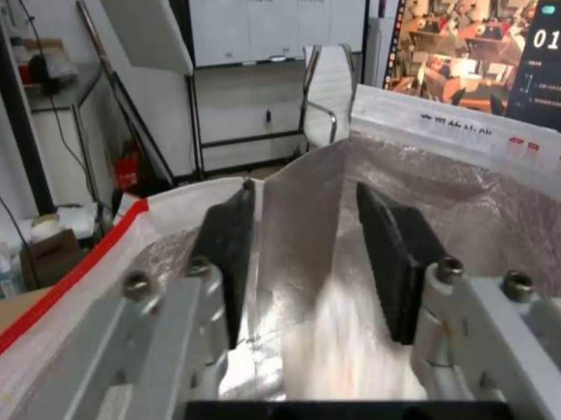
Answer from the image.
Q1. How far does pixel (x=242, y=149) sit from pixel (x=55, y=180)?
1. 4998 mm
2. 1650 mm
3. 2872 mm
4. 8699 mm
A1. 2. 1650 mm

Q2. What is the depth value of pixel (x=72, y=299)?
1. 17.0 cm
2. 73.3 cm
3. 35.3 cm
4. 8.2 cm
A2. 1. 17.0 cm

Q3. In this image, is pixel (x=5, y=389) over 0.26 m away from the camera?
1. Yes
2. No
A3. 2. No

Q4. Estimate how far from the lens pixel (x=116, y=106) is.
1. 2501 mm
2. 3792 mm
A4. 1. 2501 mm

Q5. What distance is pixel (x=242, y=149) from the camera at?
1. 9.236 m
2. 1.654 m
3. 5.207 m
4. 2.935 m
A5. 4. 2.935 m

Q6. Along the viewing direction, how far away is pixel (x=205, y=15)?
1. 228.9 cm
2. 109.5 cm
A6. 1. 228.9 cm

